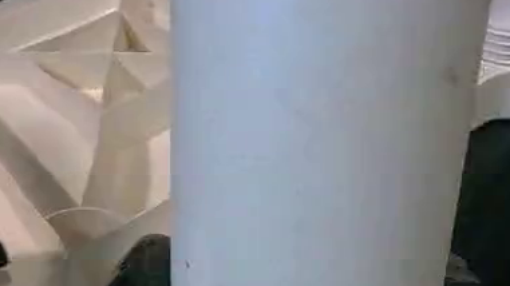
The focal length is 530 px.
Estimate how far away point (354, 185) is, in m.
0.06
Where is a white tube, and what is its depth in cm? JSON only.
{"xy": [325, 63], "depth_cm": 5.7}
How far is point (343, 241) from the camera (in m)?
0.06
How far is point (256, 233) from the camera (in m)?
0.07
